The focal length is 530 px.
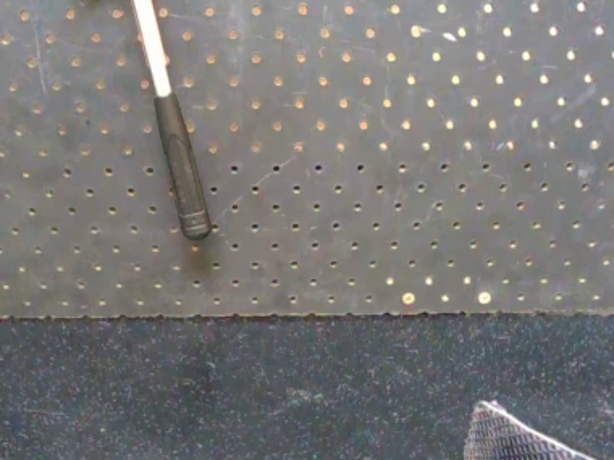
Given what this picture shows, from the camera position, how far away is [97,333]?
0.332m

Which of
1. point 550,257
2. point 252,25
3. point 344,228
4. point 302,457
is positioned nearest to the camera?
point 302,457

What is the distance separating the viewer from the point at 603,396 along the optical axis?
32.2 centimetres

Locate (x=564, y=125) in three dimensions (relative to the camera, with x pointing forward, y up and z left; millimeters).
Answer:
(338, 61, -148)

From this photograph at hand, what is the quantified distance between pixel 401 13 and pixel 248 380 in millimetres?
223

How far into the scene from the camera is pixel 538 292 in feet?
1.243

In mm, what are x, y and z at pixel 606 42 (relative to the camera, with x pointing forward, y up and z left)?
(323, 103, -163)

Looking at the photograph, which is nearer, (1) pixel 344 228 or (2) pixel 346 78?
(2) pixel 346 78

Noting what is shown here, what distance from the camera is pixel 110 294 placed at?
33.8cm

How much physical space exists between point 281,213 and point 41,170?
0.151m

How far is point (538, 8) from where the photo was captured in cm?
31.2

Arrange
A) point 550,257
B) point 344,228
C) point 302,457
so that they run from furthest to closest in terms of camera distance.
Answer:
1. point 550,257
2. point 344,228
3. point 302,457

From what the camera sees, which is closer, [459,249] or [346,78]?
[346,78]

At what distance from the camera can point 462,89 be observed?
322 mm

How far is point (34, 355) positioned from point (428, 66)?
29.3 cm

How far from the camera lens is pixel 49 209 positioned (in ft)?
1.028

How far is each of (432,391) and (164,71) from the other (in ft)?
0.772

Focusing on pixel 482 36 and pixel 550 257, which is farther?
pixel 550 257

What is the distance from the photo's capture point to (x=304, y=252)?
1.135 feet

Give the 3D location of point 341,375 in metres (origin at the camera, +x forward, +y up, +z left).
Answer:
(0.317, -0.086, -0.019)

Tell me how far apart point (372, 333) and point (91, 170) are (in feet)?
0.680

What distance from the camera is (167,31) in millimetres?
289

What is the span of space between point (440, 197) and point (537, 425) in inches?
5.45
